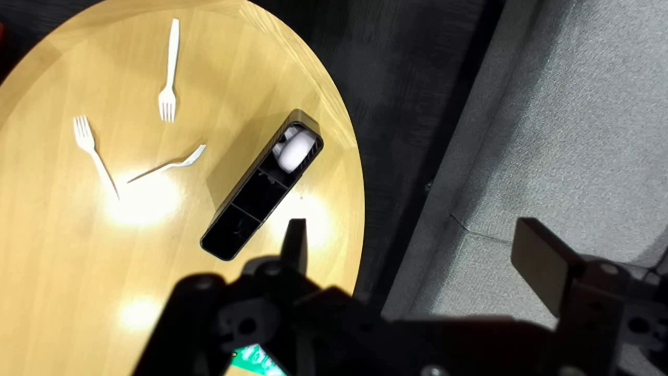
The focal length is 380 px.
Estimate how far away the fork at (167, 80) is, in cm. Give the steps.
True size: about 14.3 cm
Edge pixels: (166, 120), (170, 28)
Size in the image = sqrt((170 - 166)^2 + (120 - 28)^2) = 92 px
Distance = focal length * true size / size in the image = 380 * 14.3 / 92 = 59.1 cm
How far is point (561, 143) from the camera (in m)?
0.877
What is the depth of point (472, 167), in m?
1.009
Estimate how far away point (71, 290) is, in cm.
72.8
